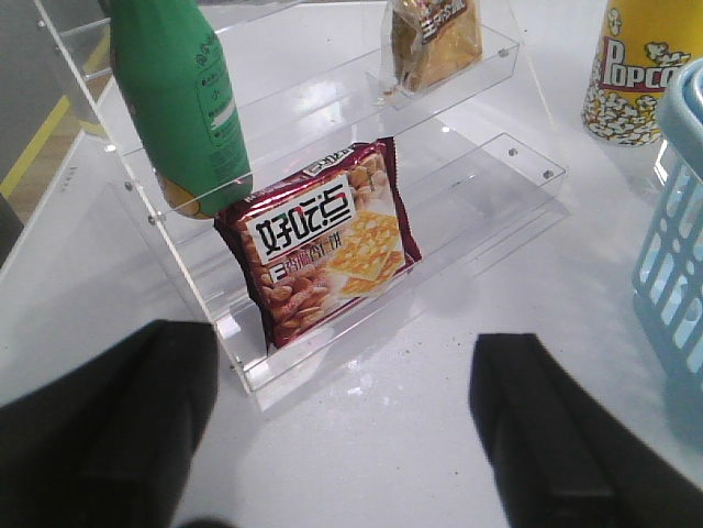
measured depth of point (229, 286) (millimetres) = 476
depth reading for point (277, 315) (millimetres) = 393
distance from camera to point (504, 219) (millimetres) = 515
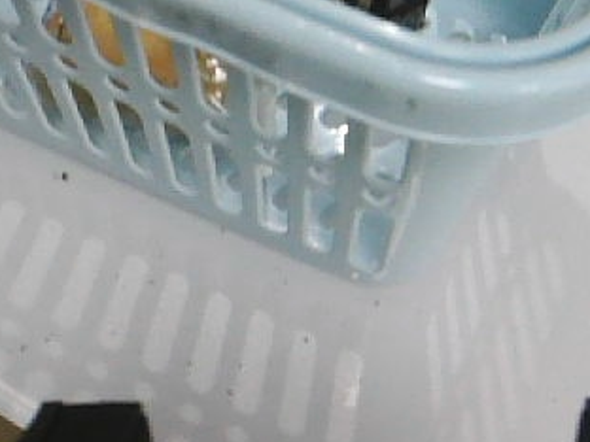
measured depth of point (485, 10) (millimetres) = 448
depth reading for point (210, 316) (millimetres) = 376
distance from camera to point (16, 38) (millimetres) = 329
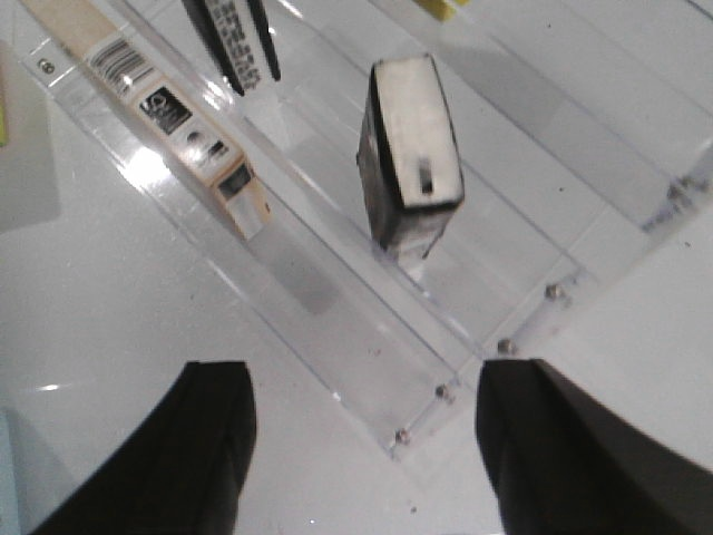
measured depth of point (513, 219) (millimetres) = 335
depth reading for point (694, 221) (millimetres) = 335
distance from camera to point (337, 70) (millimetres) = 362
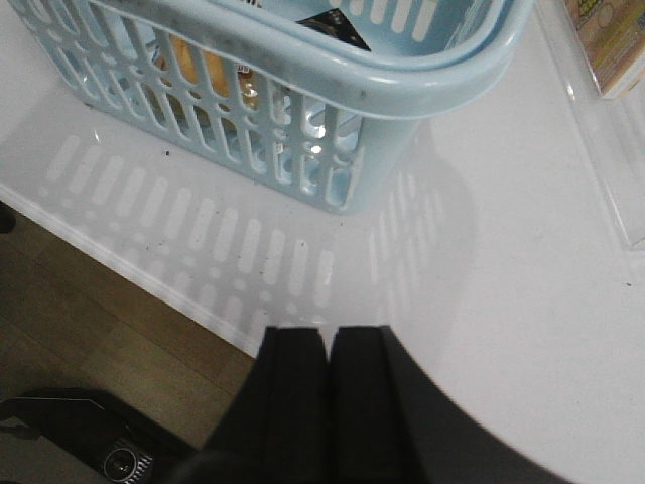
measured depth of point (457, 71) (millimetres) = 194
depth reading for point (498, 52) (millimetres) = 200
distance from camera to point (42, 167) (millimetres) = 368
